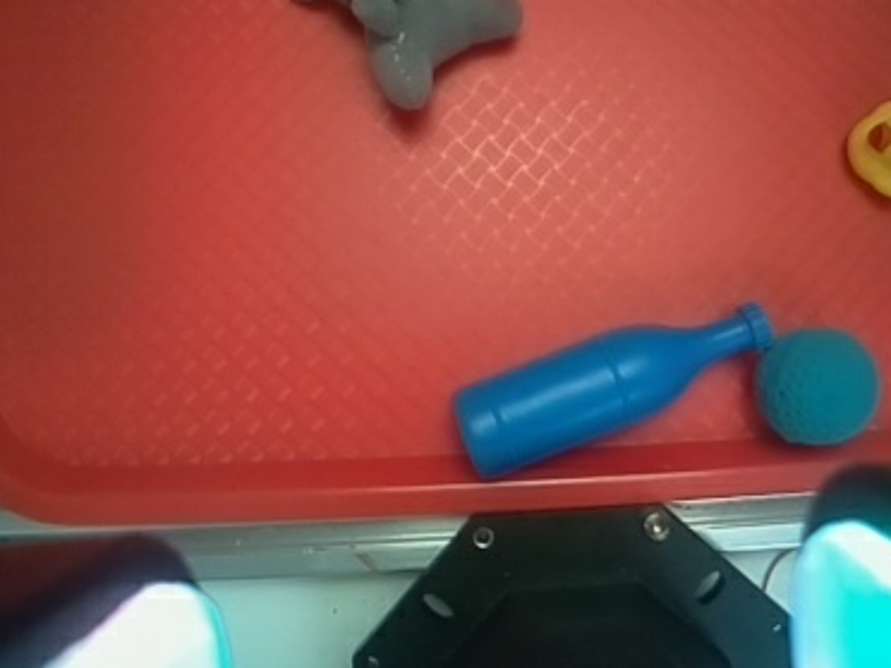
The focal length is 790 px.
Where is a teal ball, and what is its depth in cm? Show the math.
Location: (820, 386)
Edges: (758, 387), (880, 387)
Apparent span = 880 - 758 = 122 px
Actual span ~ 4.1 cm
Depth = focal length * actual span / apparent span = 790 * 4.1 / 122 = 26.5 cm
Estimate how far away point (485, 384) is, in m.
0.265
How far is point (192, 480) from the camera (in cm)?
28.0
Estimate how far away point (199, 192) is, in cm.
29.2
